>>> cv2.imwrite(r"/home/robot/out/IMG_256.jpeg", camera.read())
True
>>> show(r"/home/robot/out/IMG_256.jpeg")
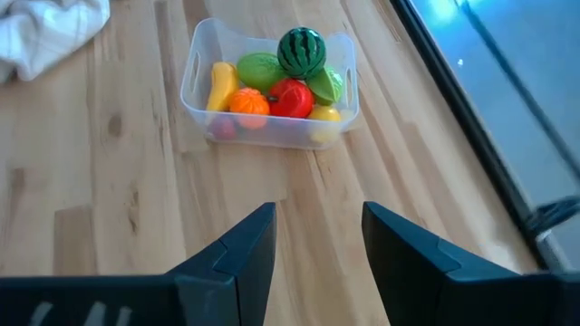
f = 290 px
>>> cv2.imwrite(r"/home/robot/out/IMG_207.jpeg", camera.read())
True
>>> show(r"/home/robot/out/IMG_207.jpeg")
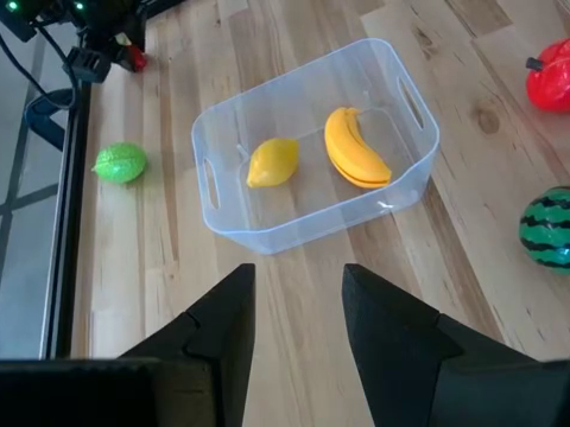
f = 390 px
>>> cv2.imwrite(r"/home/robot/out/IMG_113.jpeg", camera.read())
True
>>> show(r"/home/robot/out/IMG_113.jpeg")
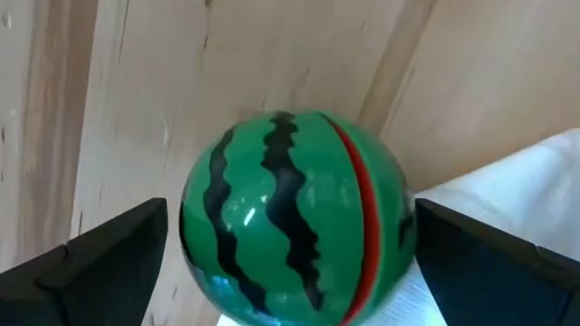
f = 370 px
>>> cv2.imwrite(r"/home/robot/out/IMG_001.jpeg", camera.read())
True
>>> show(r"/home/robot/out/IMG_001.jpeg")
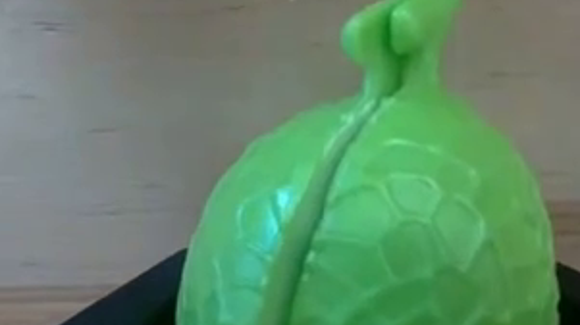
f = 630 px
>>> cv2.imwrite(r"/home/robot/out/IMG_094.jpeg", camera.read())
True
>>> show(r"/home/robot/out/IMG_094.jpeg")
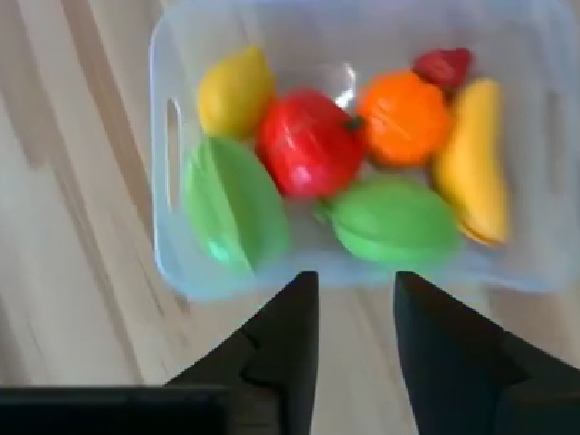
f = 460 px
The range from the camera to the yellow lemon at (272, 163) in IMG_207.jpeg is 37.7 centimeters.
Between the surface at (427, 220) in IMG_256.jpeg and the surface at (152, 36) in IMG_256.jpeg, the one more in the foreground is the surface at (427, 220) in IMG_256.jpeg.
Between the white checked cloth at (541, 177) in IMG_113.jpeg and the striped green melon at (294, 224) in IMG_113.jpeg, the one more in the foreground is the striped green melon.
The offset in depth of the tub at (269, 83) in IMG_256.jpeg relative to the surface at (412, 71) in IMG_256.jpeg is -9.5 centimeters.
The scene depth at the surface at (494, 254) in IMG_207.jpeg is 30.6 centimeters.
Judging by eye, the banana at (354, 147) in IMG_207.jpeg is 34.4 centimeters from the camera.
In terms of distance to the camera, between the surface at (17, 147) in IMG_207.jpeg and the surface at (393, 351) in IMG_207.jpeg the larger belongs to the surface at (17, 147) in IMG_207.jpeg.
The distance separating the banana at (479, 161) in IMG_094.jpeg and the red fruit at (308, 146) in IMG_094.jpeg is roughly 9.2 centimeters.
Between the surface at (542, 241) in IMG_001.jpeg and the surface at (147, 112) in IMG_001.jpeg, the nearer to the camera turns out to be the surface at (542, 241) in IMG_001.jpeg.
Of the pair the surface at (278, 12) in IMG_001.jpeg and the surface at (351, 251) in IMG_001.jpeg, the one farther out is the surface at (278, 12) in IMG_001.jpeg.
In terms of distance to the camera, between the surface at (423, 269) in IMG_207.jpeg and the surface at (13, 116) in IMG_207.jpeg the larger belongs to the surface at (13, 116) in IMG_207.jpeg.
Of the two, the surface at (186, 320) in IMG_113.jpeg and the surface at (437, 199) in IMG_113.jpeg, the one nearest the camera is the surface at (437, 199) in IMG_113.jpeg.
